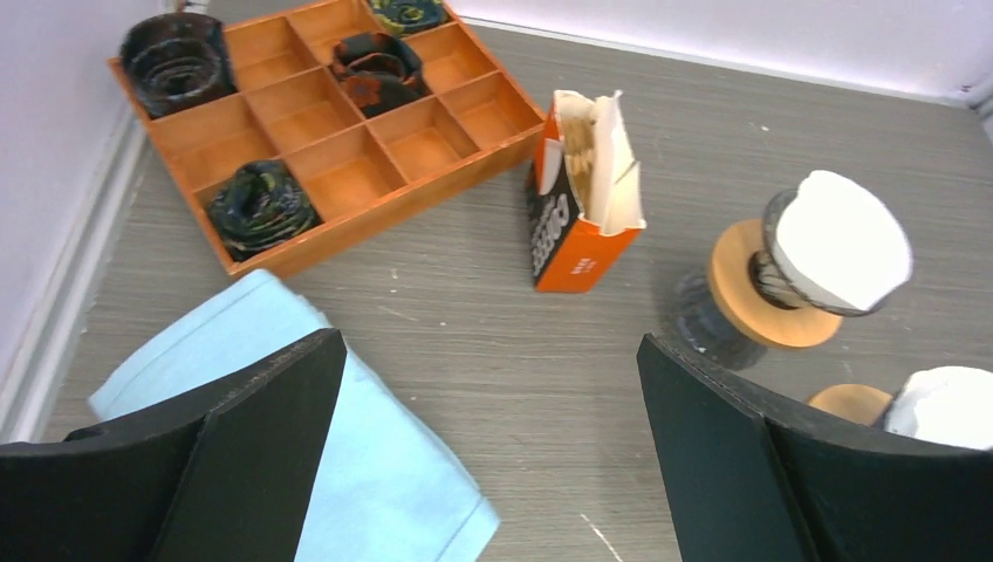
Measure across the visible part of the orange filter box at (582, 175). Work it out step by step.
Physical size ≈ 17.5 cm
Edge pixels: (576, 92), (592, 286)
Size in the image = √((592 − 576)² + (286 − 92)²) = 195 px
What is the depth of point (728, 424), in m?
0.093
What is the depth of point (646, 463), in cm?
44.5
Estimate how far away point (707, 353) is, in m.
0.480
